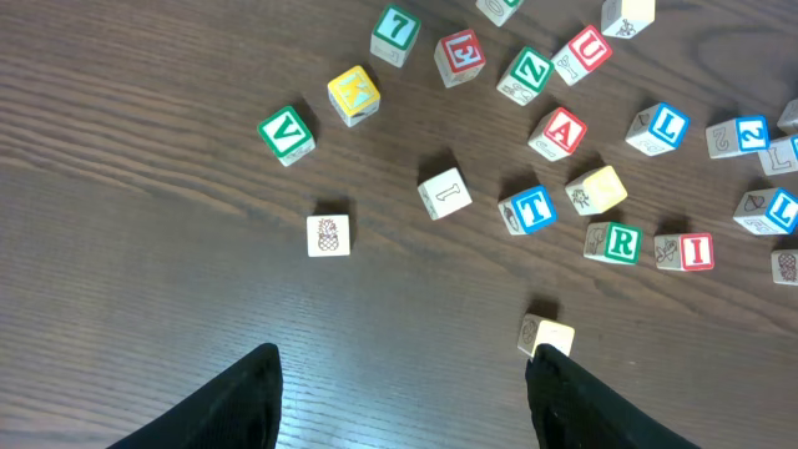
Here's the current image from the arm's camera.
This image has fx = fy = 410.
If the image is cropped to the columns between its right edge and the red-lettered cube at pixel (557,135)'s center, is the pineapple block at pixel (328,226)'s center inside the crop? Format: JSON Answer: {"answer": "no"}
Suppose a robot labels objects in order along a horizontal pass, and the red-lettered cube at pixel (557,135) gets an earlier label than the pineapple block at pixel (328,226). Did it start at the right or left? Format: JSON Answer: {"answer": "right"}
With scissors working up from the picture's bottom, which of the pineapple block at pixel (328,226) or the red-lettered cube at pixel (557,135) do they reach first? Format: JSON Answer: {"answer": "the pineapple block"}
